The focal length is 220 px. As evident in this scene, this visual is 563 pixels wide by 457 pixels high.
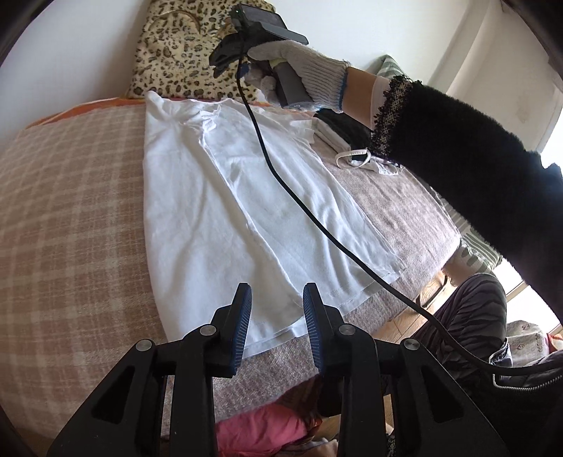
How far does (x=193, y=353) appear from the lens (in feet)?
0.205

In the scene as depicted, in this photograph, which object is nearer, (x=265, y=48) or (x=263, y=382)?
(x=263, y=382)

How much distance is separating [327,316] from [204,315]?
0.108m

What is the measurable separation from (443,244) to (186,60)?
31.37 inches

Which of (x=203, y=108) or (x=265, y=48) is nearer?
(x=265, y=48)

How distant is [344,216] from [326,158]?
178 mm

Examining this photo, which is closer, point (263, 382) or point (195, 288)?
point (263, 382)

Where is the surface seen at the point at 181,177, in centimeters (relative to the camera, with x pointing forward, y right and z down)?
(24.0, -11.8, -6.8)

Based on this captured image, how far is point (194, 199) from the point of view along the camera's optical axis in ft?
0.743

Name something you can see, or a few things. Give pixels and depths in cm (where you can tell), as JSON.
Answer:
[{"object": "black cable", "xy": [316, 218]}, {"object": "beige checked bed cover", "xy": [70, 218]}, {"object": "white T-shirt", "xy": [218, 196], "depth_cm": 24.1}]

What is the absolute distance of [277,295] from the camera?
7.51 inches

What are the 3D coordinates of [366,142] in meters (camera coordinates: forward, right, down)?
(0.428, 0.199, -0.202)

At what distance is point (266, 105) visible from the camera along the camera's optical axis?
0.568 meters

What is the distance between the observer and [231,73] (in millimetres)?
459

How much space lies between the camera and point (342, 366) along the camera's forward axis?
61 mm

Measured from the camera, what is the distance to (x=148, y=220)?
0.615 feet

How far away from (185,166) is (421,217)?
520 mm

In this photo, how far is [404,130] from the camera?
154mm
